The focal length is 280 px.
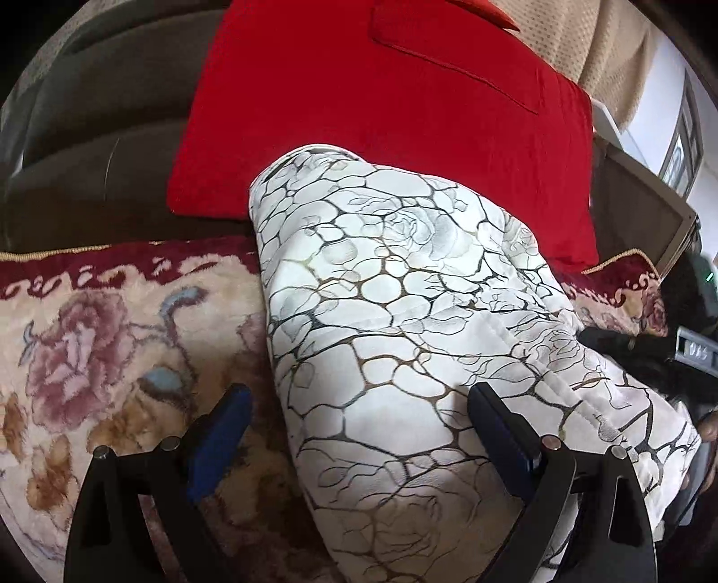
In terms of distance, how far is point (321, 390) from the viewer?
0.099m

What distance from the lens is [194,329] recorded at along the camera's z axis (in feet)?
0.490

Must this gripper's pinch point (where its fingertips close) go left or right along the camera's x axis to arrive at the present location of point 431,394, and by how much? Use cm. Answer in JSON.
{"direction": "right", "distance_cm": 2.7}

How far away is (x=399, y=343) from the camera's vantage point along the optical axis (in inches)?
4.33

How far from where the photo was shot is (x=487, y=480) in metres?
0.073

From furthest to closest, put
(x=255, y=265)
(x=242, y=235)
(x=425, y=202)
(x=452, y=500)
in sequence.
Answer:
(x=242, y=235)
(x=255, y=265)
(x=425, y=202)
(x=452, y=500)

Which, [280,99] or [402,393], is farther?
[280,99]

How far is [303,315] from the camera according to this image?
121 mm

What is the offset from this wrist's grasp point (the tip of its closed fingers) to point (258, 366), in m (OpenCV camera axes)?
(-0.055, -0.003, 0.014)

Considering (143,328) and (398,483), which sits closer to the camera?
(398,483)

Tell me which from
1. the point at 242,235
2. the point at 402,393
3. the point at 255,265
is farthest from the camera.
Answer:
the point at 242,235

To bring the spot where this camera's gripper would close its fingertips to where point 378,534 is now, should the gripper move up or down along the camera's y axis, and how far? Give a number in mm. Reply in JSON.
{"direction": "down", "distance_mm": 36}

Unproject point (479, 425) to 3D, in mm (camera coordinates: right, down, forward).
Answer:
(44, 42, 86)

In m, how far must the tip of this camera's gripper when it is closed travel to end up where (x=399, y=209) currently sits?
0.101

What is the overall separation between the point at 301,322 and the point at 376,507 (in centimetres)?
8.1

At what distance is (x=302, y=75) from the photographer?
277 mm

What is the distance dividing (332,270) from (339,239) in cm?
2.0

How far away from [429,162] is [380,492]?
42.4cm

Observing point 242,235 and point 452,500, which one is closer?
point 452,500

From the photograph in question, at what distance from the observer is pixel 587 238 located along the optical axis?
0.477 meters

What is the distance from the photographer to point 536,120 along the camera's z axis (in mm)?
370

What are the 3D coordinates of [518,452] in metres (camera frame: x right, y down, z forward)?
(0.047, 0.042, 0.063)

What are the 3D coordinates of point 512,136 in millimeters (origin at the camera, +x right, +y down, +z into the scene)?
(290, -324, 382)

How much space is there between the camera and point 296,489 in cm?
10.5

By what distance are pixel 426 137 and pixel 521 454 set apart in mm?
433

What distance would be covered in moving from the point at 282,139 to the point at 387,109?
0.165 m

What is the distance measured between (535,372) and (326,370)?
0.299 feet
